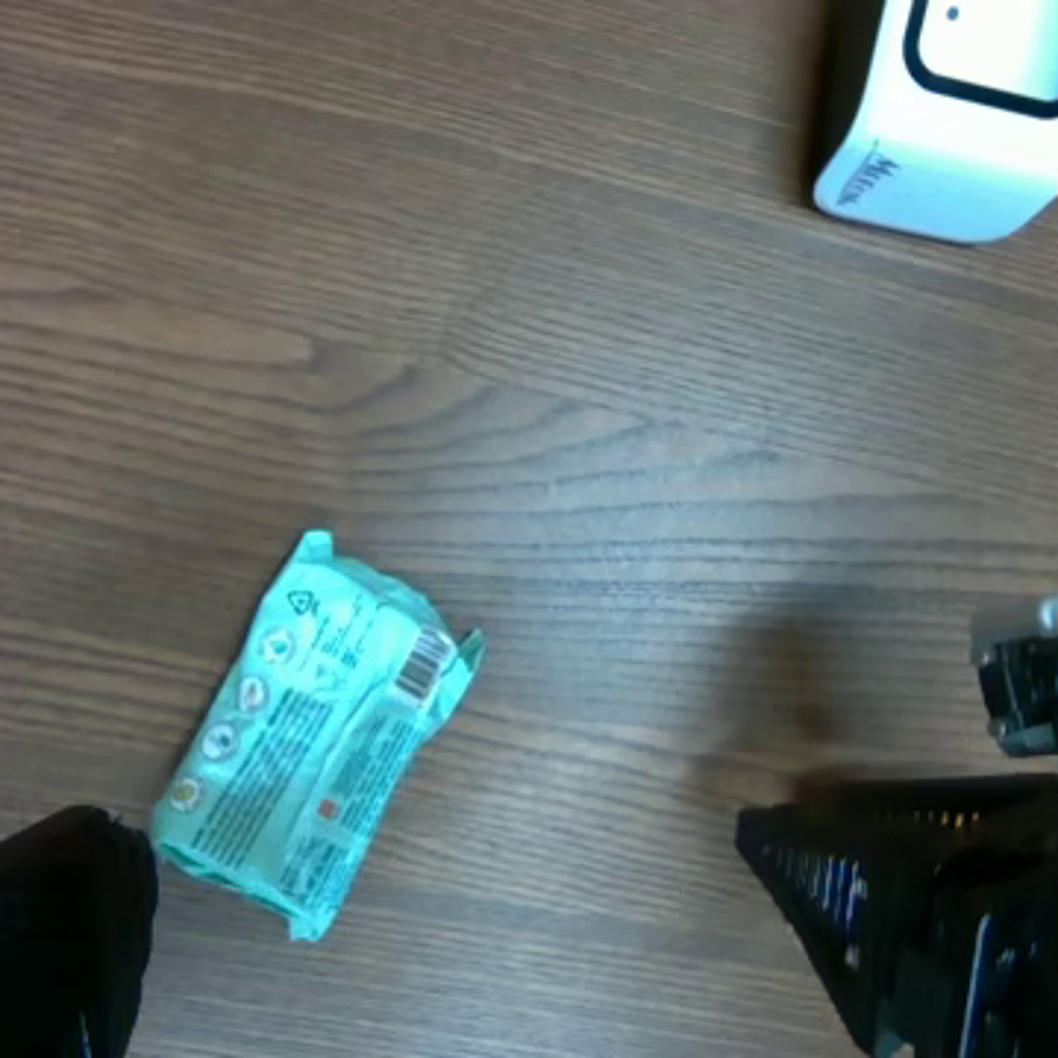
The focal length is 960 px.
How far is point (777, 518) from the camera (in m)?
0.383
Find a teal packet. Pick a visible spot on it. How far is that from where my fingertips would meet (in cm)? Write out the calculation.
Where the fingertips would meet: pixel (578, 869), depth ≈ 9.5 cm
Teal packet: pixel (354, 671), depth ≈ 33.3 cm
Forward = object depth - fingertip depth = 33.3 - 9.5 = 23.8 cm
Right of the fingertips ≈ -8.1 cm
Down from the fingertips ≈ 1.5 cm
Straight-line distance = sqrt(forward^2 + right^2 + down^2) = sqrt(23.8^2 + (-8.1)^2 + 1.5^2) = 25.2 cm
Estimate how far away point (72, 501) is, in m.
0.339
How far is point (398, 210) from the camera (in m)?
0.364
